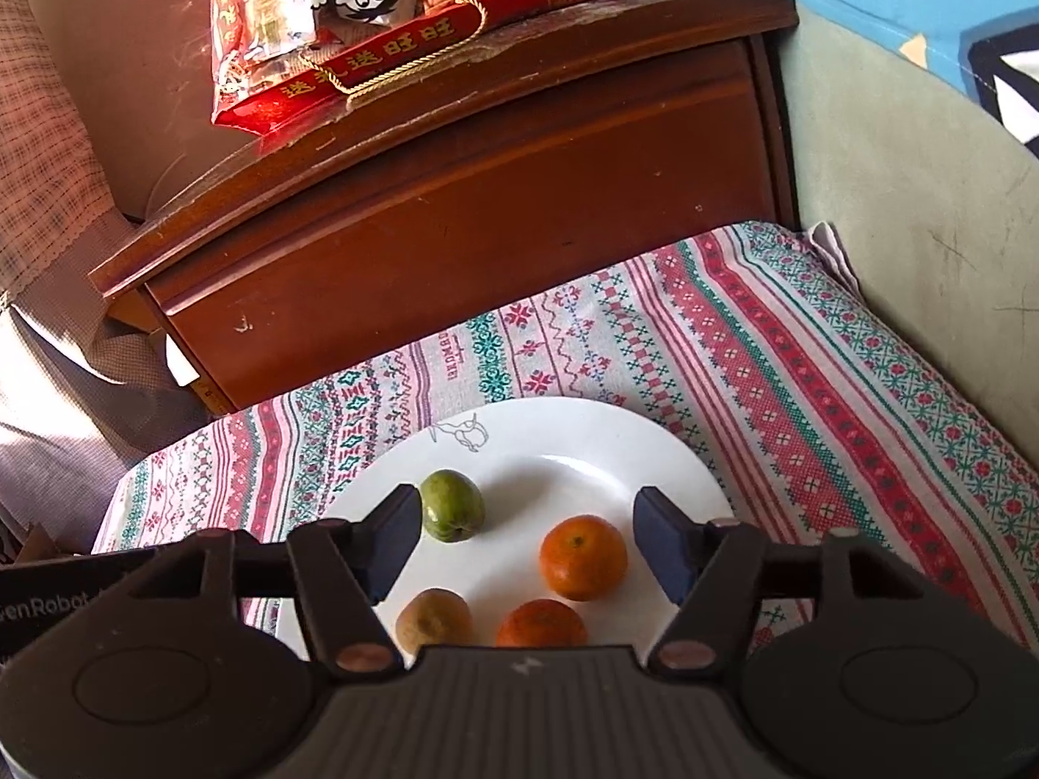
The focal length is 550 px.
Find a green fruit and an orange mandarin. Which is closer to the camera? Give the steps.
Green fruit: pixel (452, 506), depth ≈ 22.2 cm
Orange mandarin: pixel (581, 556), depth ≈ 18.6 cm
Comparison: 18.6 < 22.2
Closer to the camera: orange mandarin
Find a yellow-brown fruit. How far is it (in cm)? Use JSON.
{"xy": [432, 621], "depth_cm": 18.5}
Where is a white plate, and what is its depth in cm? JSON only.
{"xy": [569, 440], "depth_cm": 25.2}
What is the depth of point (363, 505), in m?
0.262
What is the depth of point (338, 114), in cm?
27.3
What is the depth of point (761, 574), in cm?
7.5
